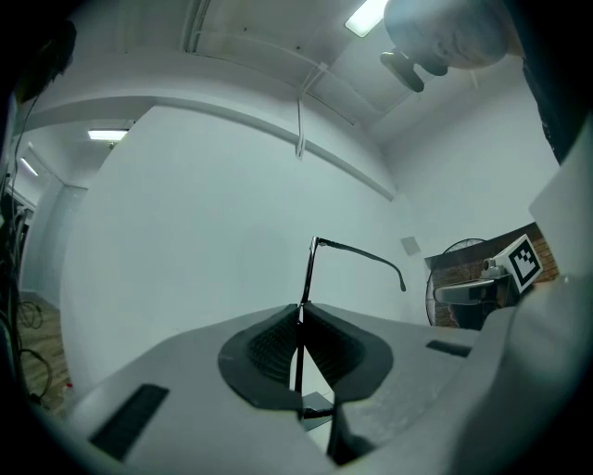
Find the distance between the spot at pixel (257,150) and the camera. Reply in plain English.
From the viewpoint of this photo, the spot at pixel (257,150) is 706 mm away.
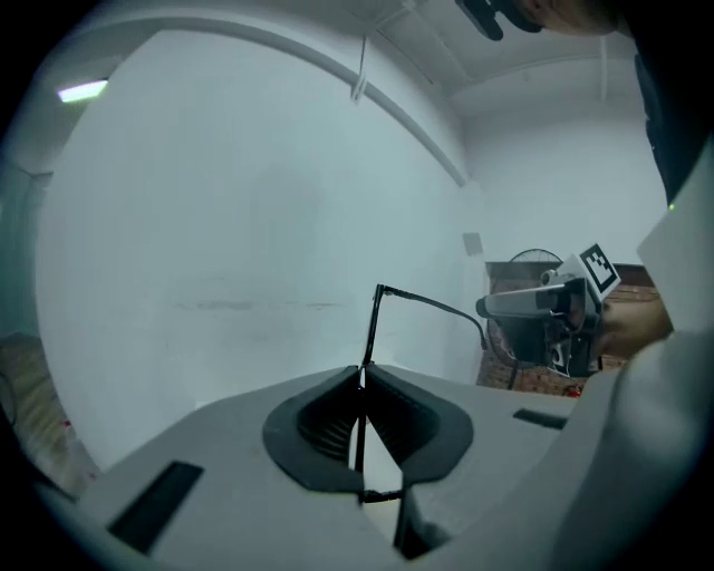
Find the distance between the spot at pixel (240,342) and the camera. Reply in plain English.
From the viewpoint of this photo, the spot at pixel (240,342) is 400 mm away.
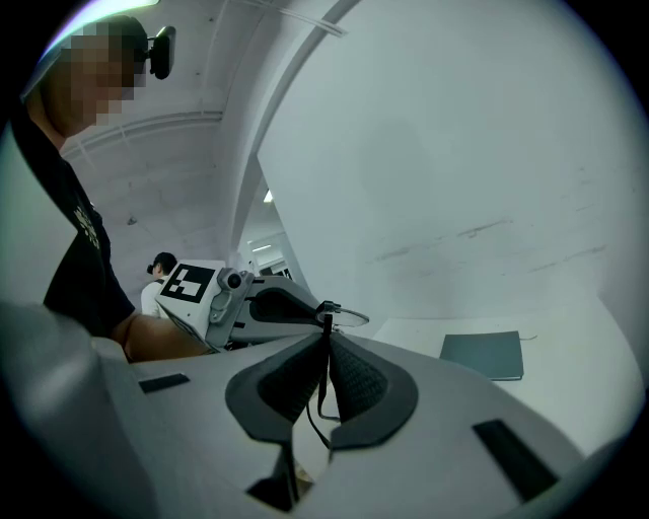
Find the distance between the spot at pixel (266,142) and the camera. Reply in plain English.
From the viewpoint of this photo, the spot at pixel (266,142) is 929 mm away.
